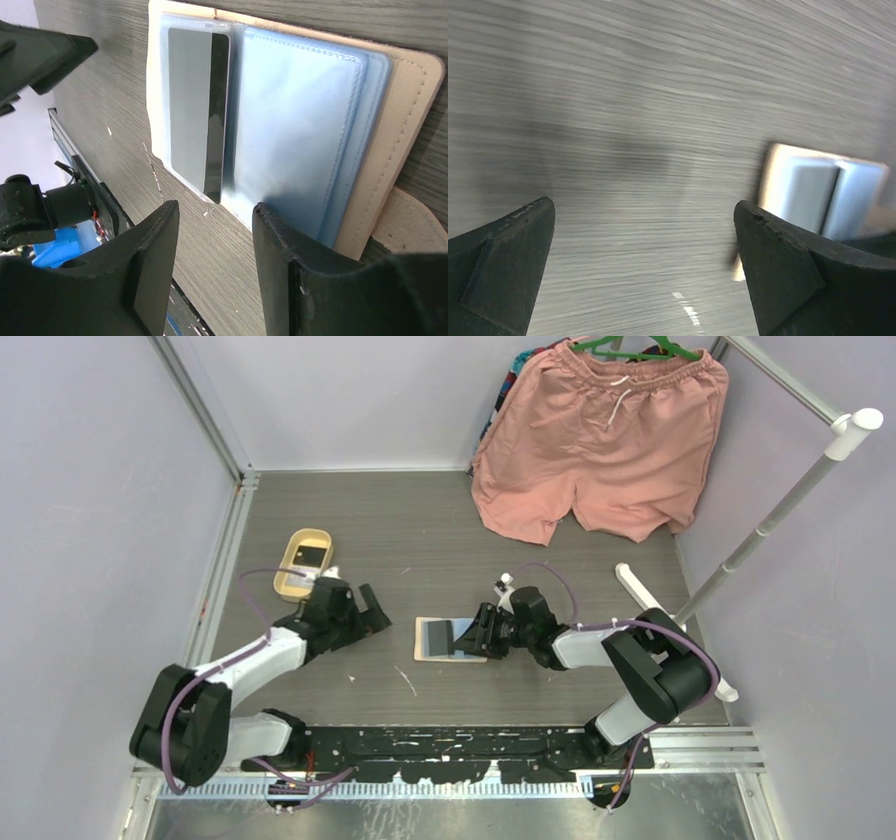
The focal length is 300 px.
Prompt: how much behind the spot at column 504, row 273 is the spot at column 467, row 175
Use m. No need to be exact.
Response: 0.03 m

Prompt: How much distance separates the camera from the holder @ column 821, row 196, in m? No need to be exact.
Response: 0.25 m

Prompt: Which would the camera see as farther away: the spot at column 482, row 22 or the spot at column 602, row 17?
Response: the spot at column 602, row 17

